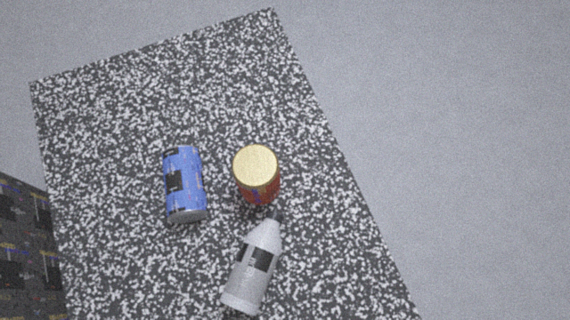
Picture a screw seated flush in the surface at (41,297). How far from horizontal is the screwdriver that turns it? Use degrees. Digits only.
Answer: 0
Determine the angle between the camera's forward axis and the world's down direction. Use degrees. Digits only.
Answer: 21
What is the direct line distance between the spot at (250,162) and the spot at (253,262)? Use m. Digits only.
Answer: 0.15
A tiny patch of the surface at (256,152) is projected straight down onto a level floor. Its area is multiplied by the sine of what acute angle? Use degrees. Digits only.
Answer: 90
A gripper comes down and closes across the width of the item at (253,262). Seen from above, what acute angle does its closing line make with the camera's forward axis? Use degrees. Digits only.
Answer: 69
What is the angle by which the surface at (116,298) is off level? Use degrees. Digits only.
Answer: 0
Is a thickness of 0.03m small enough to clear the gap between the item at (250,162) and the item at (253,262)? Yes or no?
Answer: no
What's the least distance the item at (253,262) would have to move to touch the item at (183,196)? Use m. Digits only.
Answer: 0.08
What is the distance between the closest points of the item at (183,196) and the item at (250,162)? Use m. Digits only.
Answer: 0.06
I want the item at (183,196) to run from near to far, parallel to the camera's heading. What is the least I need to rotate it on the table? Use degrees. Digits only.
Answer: 10
